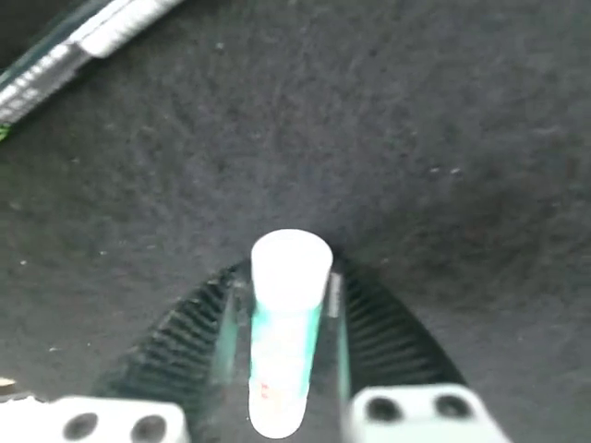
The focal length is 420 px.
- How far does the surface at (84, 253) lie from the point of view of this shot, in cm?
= 13.6
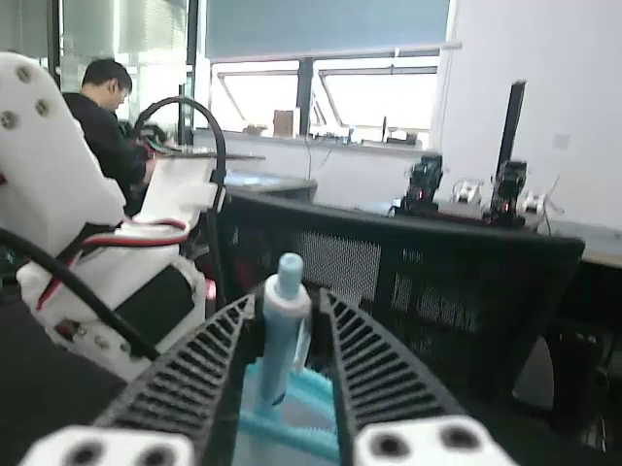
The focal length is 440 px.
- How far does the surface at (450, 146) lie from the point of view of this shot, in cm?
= 222.7
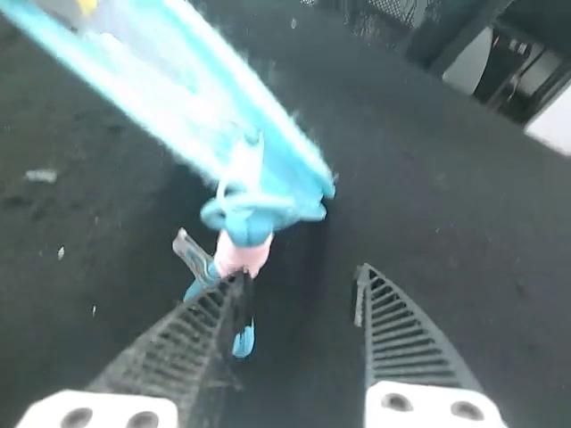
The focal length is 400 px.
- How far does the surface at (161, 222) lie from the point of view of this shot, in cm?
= 25.0
